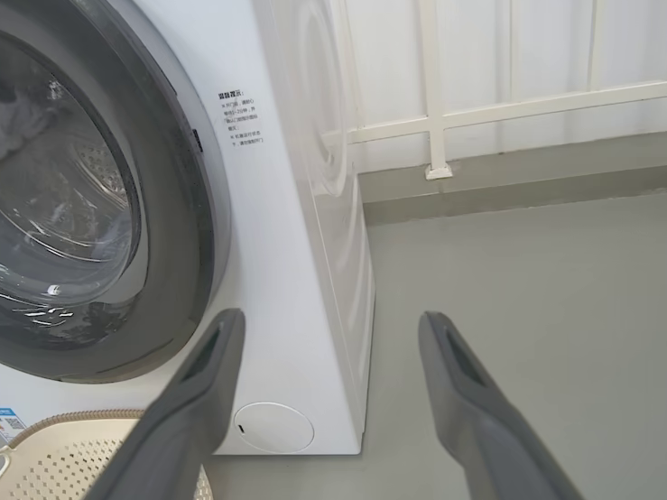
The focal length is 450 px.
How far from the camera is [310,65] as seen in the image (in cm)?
46.5

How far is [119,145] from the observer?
33.7cm

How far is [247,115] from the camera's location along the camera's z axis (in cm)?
36.2

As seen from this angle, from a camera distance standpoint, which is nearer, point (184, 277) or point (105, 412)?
point (184, 277)

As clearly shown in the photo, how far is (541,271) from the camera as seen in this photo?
850mm

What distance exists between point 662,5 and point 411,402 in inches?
38.03

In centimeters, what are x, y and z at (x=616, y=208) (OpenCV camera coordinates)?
(63.4, -9.4, 100.5)

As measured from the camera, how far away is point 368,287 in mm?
736

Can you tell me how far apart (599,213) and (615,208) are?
39mm

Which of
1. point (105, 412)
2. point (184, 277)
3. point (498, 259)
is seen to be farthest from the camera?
point (498, 259)

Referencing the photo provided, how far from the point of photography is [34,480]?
55.6 cm

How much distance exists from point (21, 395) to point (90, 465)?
138mm

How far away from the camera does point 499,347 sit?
69.1cm

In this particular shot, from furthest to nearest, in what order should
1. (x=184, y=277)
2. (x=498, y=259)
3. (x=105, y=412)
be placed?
(x=498, y=259) > (x=105, y=412) > (x=184, y=277)

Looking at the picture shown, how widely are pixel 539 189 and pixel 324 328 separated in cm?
82.6

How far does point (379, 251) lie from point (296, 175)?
665 mm

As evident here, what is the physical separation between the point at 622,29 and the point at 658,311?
0.635 m

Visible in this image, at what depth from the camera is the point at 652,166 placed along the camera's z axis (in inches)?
39.16

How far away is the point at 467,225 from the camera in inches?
42.43

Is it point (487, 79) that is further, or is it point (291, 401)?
point (487, 79)

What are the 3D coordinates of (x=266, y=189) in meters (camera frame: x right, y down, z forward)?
(-0.058, -0.053, 0.390)

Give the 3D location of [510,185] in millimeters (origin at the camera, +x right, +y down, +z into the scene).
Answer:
(422, -153, 1069)

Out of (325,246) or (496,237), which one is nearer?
(325,246)
